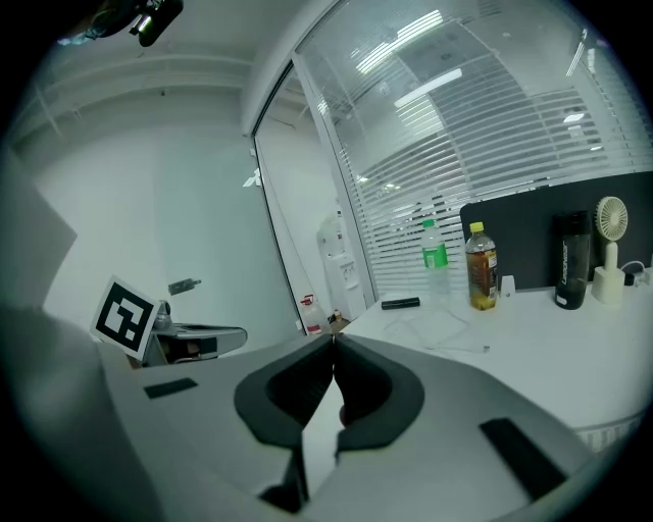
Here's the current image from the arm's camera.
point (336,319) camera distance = 200 centimeters
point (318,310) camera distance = 160 centimeters
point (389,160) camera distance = 48 centimeters
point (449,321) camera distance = 29 centimeters
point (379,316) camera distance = 43 centimeters
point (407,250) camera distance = 51 centimeters
